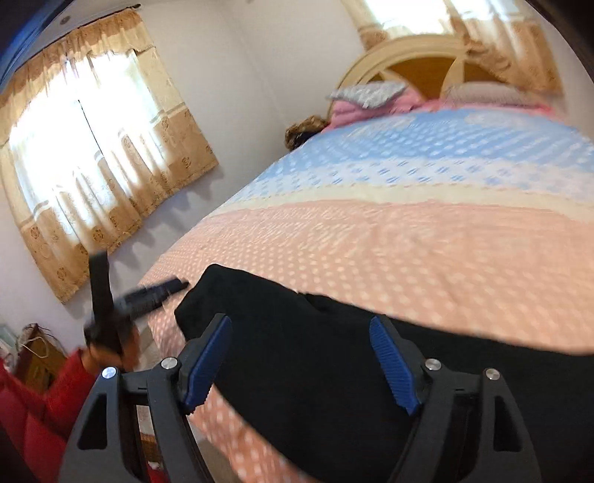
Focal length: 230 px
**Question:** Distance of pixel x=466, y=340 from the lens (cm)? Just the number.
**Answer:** 13.9

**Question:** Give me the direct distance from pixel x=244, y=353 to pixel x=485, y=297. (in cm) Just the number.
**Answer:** 26.8

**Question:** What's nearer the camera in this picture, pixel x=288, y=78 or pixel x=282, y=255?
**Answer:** pixel x=282, y=255

